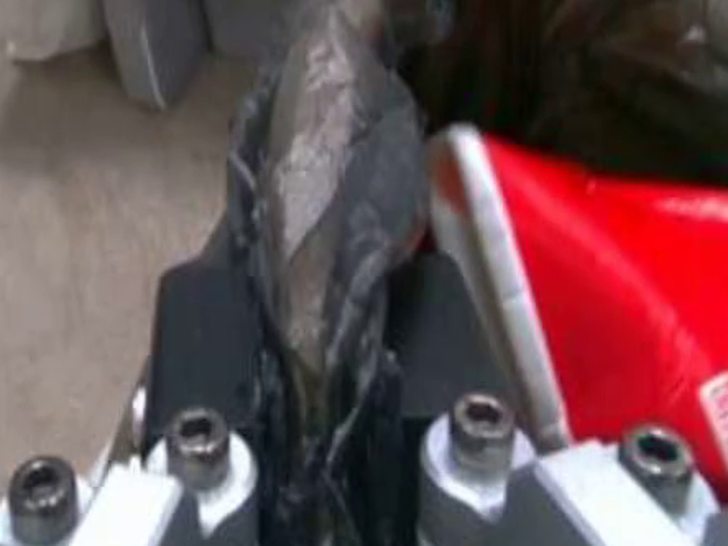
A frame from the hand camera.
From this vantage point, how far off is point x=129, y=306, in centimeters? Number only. 73.0
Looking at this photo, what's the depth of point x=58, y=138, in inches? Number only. 33.9
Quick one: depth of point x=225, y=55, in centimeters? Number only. 92.0
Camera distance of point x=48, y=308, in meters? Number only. 0.728
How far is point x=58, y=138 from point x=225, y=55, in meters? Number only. 0.206
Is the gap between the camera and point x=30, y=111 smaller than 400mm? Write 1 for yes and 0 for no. 0
